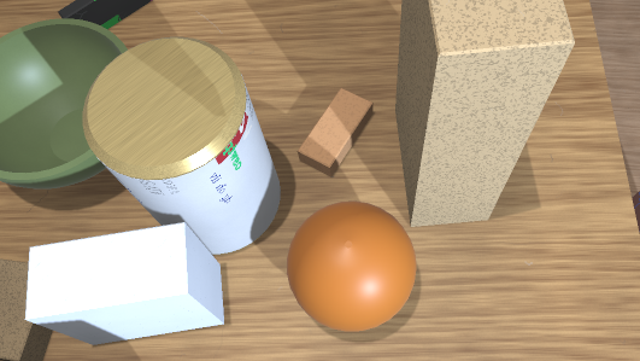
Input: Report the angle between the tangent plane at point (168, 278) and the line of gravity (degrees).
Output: 90
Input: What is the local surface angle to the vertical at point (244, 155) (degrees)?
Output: 0
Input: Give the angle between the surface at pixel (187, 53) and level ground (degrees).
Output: 0
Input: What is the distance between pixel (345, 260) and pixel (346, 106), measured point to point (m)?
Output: 0.13
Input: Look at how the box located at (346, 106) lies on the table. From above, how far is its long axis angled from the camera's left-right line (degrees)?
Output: 58
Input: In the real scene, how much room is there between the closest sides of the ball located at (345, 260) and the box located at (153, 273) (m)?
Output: 0.04
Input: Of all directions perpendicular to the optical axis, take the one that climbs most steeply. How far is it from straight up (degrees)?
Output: 64
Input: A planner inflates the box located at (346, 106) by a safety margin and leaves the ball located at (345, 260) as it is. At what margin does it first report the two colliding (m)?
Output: 0.04
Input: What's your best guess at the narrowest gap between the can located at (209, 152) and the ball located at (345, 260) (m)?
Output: 0.03
